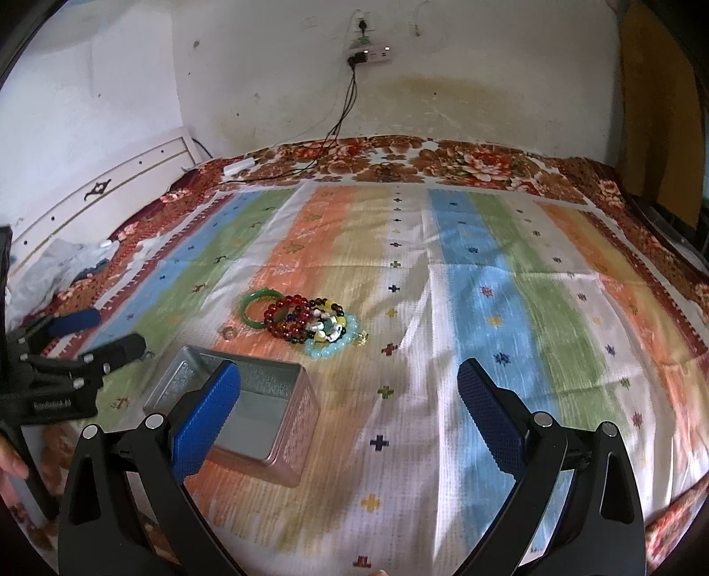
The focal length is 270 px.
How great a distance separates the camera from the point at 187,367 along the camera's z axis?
23.9 centimetres

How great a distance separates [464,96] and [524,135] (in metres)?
0.29

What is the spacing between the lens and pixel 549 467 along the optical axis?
0.04 metres

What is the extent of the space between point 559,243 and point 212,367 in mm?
670

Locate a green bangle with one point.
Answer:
(257, 306)

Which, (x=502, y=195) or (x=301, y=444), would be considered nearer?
(x=301, y=444)

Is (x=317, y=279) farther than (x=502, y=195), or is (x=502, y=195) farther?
(x=502, y=195)

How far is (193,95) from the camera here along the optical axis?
0.92 m

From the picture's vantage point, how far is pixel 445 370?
0.904 ft

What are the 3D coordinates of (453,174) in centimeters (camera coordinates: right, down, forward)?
(32.8, -38.1, 79.7)

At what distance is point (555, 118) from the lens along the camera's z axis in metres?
0.71

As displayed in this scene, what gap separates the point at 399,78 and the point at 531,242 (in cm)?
80.1

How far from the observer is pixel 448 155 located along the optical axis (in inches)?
33.45

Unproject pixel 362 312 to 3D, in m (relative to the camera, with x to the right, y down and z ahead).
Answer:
(0.011, 0.029, 0.360)

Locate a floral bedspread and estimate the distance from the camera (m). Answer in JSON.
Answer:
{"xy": [465, 164], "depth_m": 0.819}

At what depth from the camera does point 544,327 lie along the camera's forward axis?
303 mm

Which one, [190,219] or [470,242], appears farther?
[190,219]

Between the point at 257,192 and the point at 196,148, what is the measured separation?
2.398 ft

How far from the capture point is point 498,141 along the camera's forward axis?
863mm

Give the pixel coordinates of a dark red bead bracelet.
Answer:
[288,319]

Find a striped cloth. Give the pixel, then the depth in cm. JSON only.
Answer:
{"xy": [488, 288], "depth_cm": 37.1}
